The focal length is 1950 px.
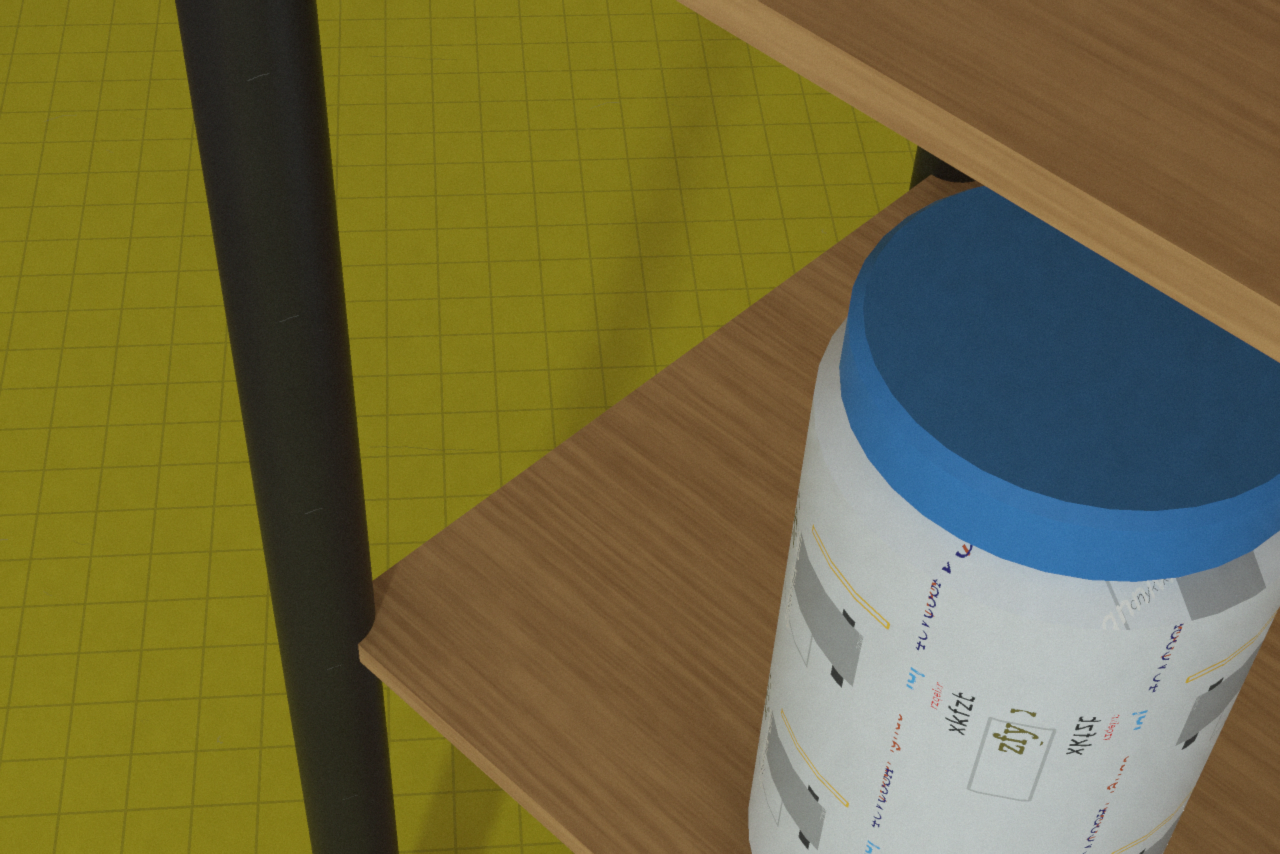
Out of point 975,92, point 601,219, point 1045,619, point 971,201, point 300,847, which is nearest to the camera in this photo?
point 975,92

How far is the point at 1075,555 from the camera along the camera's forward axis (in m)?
0.269

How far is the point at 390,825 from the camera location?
0.487m

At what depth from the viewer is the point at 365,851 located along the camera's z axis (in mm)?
484

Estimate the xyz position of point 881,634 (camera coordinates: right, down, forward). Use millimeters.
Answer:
(37, 32, 297)

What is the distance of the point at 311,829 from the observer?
48.3cm

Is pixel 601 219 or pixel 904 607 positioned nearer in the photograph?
pixel 904 607

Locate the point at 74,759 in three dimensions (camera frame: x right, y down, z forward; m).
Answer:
(-0.190, 0.112, 0.657)

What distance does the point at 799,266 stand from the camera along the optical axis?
0.836 metres

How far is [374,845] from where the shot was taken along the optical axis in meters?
0.484

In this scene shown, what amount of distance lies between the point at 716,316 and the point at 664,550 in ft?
1.236

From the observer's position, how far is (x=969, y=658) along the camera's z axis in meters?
0.287

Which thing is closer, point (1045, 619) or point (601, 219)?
point (1045, 619)

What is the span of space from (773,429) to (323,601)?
12.2 centimetres

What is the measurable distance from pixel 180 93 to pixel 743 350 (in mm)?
490

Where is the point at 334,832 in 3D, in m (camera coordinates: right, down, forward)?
(-0.074, 0.099, 0.476)

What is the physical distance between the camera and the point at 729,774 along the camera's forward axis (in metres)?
0.405

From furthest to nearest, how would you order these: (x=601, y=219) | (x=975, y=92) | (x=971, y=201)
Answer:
(x=601, y=219), (x=971, y=201), (x=975, y=92)

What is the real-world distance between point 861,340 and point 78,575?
0.491m

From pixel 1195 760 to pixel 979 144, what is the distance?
5.81 inches

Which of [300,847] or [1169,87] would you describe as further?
[300,847]

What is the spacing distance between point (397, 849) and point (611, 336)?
0.338m

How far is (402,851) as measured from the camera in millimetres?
639
